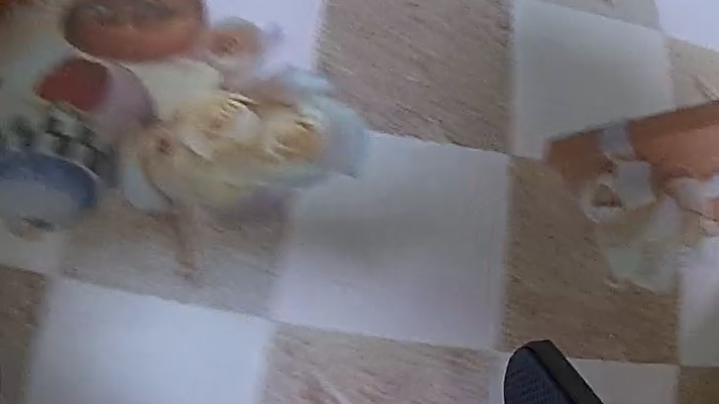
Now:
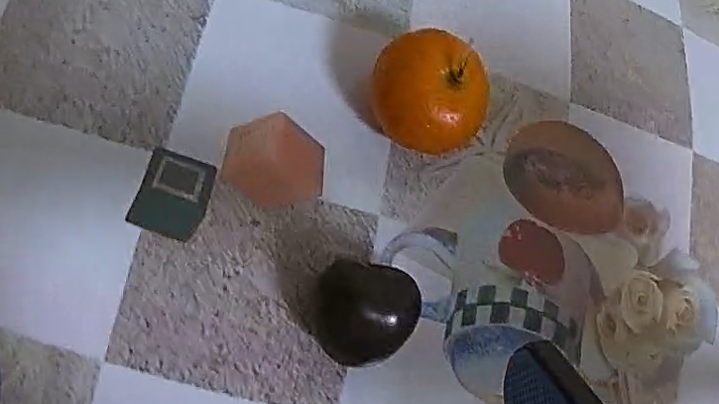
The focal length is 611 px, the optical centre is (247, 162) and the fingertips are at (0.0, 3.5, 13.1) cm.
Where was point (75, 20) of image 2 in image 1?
out of view
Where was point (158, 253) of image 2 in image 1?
out of view
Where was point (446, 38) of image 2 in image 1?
out of view
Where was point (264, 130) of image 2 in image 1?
out of view
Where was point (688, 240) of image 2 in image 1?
[314, 57]
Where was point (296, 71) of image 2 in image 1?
out of view
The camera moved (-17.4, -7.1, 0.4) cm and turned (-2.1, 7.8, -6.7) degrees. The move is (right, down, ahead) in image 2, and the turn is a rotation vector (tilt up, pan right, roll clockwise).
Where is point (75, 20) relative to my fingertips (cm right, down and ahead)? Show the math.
Match in image 1: out of view, so can't triangulate
Estimated depth: about 18.9 cm
Right of the camera: about -5.6 cm
Down from the camera: about -4.6 cm
Offset = (right, down, depth) - fingertips = (-5.6, -4.6, 18.9) - (0.0, 3.5, 13.1) = (-5.6, -8.1, 5.8) cm
Between the fingers? no
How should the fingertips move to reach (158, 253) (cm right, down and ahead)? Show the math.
Match in image 1: out of view, so can't triangulate
Estimated depth: about 16.9 cm
Right of the camera = (x - centre x) * depth / focal length = (158 - 247) * 16.9 / 611 = -2.5 cm
Down from the camera = (y - centre y) * depth / focal length = (253 - 162) * 16.9 / 611 = 2.5 cm
Offset = (right, down, depth) - fingertips = (-2.5, 2.5, 16.9) - (0.0, 3.5, 13.1) = (-2.5, -1.0, 3.8) cm
Between the fingers? no
